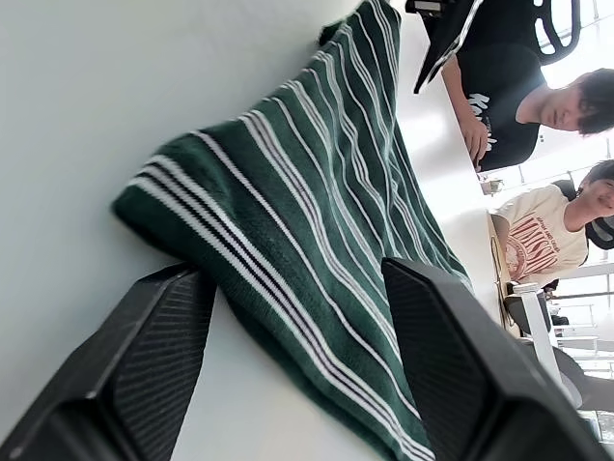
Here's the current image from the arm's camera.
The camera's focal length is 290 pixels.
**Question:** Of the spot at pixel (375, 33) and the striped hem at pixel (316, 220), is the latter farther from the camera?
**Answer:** No.

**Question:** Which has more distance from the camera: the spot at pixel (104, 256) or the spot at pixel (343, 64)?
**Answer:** The spot at pixel (343, 64), by depth.

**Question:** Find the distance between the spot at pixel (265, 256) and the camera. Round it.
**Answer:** 9 cm from the camera.

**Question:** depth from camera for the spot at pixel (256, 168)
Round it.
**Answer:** The spot at pixel (256, 168) sits about 10 cm away.

